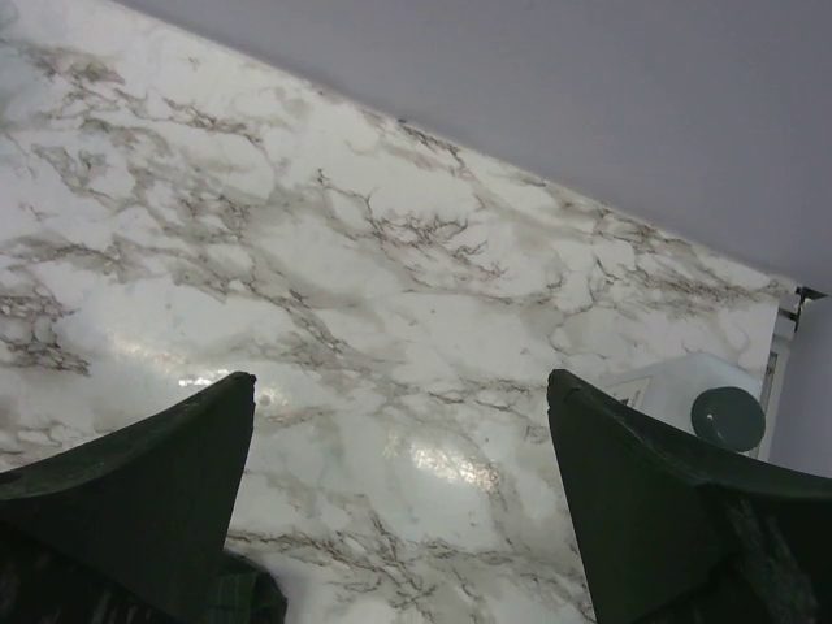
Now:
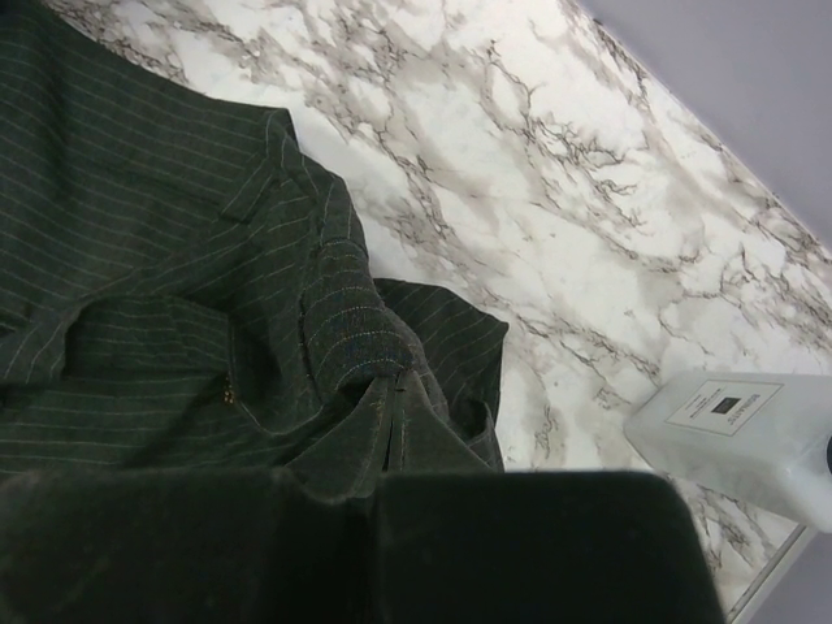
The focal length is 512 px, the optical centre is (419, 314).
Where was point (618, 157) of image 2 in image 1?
[462, 224]
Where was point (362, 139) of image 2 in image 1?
[236, 295]
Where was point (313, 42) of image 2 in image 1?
[164, 228]
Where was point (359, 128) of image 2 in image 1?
[230, 286]
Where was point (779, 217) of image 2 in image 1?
[614, 221]
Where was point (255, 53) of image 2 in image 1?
[115, 258]
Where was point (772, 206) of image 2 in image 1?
[605, 213]
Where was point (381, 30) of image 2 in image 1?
[220, 196]
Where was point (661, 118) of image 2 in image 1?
[485, 179]
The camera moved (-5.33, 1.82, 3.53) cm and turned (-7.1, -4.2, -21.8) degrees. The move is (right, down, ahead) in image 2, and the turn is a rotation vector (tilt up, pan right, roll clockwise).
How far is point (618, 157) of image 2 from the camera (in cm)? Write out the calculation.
Same point in image 1: (462, 224)
Lens distortion: small
With the camera's turn undone = (462, 224) rotated by (7.1, 4.2, 21.8) degrees = (545, 188)
Shift in x = 545 − 618 = -73 px
Pixels from centre = 545 − 419 = 126 px
Depth = (focal length × move right − pixels from centre × move ahead) ÷ shift = (512 × (-5.33) − 126 × 3.53) ÷ (-73) = (-2728.96 − 444.78) ÷ (-73) = -3173.74 ÷ (-73) = 43.5 cm
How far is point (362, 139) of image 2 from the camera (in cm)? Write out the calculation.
Same point in image 1: (236, 295)
Lens distortion: small
With the camera's turn undone = (236, 295) rotated by (7.1, 4.2, 21.8) degrees = (305, 174)
Shift in x = 305 − 362 = -57 px
Pixels from centre = 305 − 419 = -114 px
Depth = (focal length × move right − pixels from centre × move ahead) ÷ shift = (512 × (-5.33) − (-114) × 3.53) ÷ (-57) = (-2728.96 − (-402.42)) ÷ (-57) = -2326.54 ÷ (-57) = 40.8 cm
